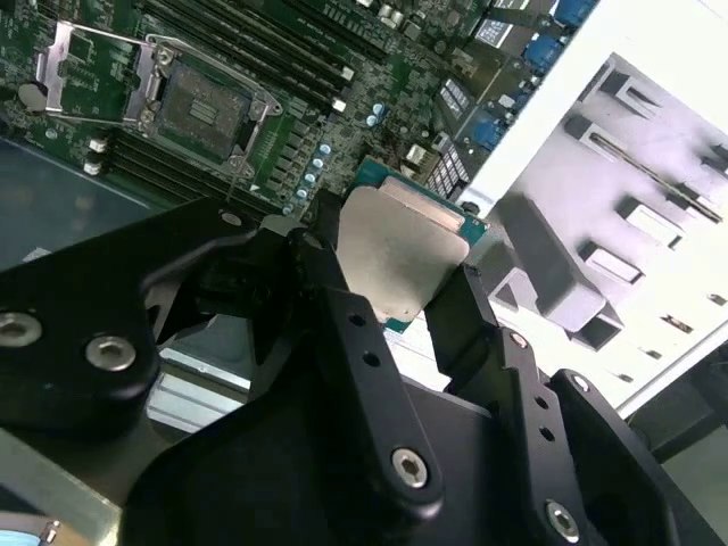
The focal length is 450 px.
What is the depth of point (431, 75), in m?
0.32
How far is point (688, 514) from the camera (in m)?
0.08
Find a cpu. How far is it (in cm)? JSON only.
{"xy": [398, 256], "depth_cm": 14.4}
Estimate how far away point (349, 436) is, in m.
0.06
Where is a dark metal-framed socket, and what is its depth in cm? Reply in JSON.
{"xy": [199, 108], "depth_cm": 33.2}
